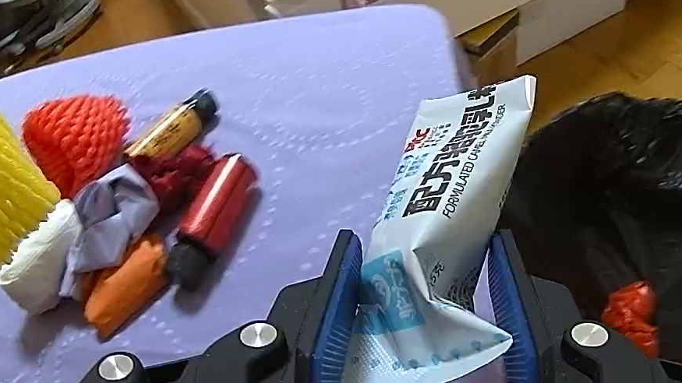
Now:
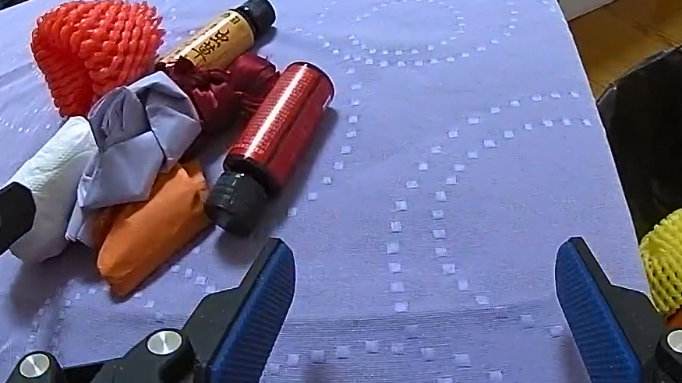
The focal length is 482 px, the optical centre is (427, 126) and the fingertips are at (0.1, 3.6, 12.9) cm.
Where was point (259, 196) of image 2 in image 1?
[201, 262]
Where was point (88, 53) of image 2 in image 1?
[68, 146]
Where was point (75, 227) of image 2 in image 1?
[68, 287]
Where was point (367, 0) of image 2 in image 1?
[295, 86]
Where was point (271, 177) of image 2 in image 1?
[209, 247]
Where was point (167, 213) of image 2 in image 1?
[135, 276]
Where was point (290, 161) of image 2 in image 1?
[224, 234]
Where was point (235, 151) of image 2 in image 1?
[182, 228]
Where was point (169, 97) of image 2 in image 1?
[132, 187]
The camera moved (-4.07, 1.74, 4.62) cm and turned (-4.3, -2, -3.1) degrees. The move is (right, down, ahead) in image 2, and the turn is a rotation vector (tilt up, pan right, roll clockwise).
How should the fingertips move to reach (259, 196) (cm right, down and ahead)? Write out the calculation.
Match in image 1: (201, 262)
Lens distortion: too large to triangulate
Estimated depth ≈ 15.7 cm
Right of the camera ≈ -5.7 cm
Down from the camera ≈ 2.4 cm
Offset = (right, down, depth) − fingertips = (-5.7, 2.4, 15.7) − (0.1, 3.6, 12.9) = (-5.8, -1.2, 2.8) cm
Between the fingers? no
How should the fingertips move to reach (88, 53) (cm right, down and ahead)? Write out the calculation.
Match in image 1: (68, 146)
Lens distortion: too large to triangulate
Estimated depth ≈ 17.7 cm
Right of the camera ≈ -15.3 cm
Down from the camera ≈ -3.3 cm
Offset = (right, down, depth) − fingertips = (-15.3, -3.3, 17.7) − (0.1, 3.6, 12.9) = (-15.4, -6.9, 4.8) cm
Between the fingers? no
